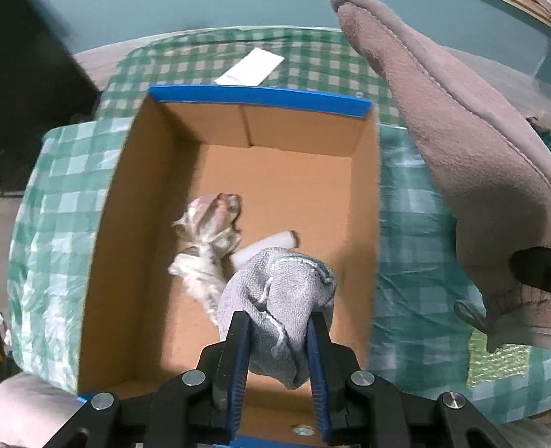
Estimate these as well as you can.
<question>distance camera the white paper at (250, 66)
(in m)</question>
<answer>0.814 meters</answer>
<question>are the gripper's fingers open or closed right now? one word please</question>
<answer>closed</answer>
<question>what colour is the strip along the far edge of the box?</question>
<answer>bright blue</answer>
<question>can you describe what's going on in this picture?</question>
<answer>a black gripper is reaching into an open cardboard box and has a bunched-up grey cloth between its fingers. a pale crumpled item and a white roll-shaped object are also in the box. the box sits on a green checked cloth, with a long greyish fabric item off to the right.</answer>
